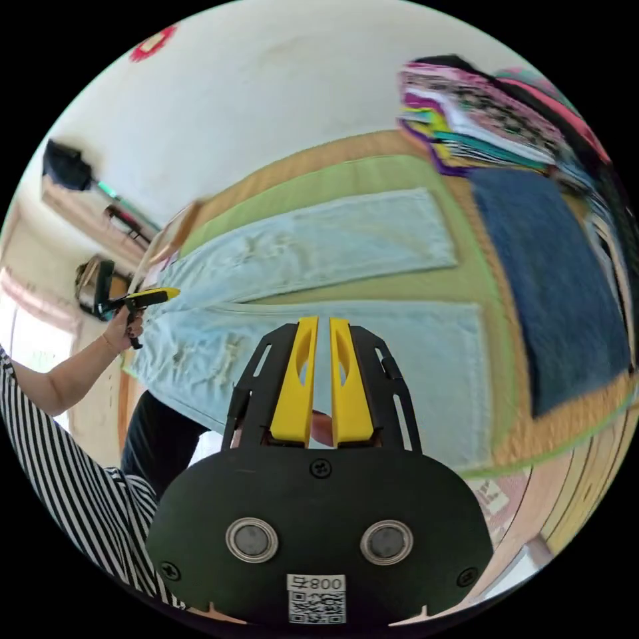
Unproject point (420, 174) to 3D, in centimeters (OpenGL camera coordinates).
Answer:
(21.2, 32.3, -29.2)

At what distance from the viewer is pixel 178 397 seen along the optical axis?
33.9cm

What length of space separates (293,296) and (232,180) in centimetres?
80.6

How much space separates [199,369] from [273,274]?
25.2 cm

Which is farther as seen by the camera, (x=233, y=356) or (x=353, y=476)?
(x=233, y=356)

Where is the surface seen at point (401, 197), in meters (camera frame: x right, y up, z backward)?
(0.149, 0.236, -0.284)

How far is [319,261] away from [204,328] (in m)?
0.289

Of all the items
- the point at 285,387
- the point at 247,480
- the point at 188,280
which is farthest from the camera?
the point at 188,280

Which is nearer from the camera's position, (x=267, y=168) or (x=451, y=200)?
(x=451, y=200)

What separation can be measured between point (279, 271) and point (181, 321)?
12.18 inches

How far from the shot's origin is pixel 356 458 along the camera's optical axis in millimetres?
47

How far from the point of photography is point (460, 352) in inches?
7.07

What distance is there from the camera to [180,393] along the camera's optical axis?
33.9 centimetres

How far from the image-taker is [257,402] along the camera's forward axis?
0.220 ft

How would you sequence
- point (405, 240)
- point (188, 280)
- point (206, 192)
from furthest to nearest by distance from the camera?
1. point (206, 192)
2. point (188, 280)
3. point (405, 240)

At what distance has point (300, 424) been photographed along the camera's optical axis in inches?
2.40

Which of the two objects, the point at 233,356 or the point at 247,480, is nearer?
the point at 247,480

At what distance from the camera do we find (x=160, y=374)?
39.8cm

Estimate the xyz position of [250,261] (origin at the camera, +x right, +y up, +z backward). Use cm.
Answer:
(-16.1, 13.8, -38.7)

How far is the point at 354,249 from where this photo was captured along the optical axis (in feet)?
0.933

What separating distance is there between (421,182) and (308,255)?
0.282 meters

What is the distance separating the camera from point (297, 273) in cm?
31.6

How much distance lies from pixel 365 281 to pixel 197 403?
0.389m
